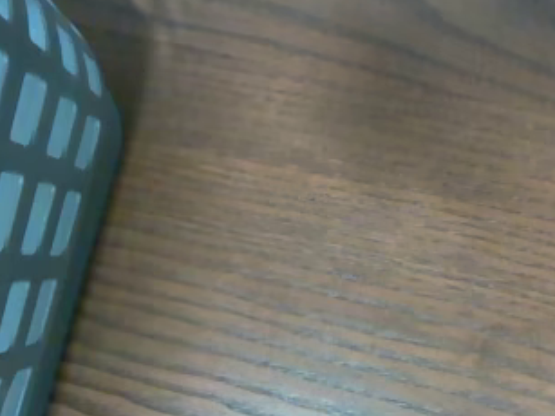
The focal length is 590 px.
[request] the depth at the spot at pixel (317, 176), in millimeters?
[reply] Approx. 288 millimeters
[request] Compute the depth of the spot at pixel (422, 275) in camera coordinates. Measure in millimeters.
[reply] Approx. 271 millimeters
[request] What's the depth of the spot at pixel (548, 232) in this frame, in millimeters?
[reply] Approx. 261 millimeters
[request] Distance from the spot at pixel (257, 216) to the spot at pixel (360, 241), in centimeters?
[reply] Approx. 5.1 centimeters
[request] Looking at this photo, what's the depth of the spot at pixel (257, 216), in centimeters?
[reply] Approx. 29.1 centimeters
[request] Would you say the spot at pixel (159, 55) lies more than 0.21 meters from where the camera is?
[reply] Yes
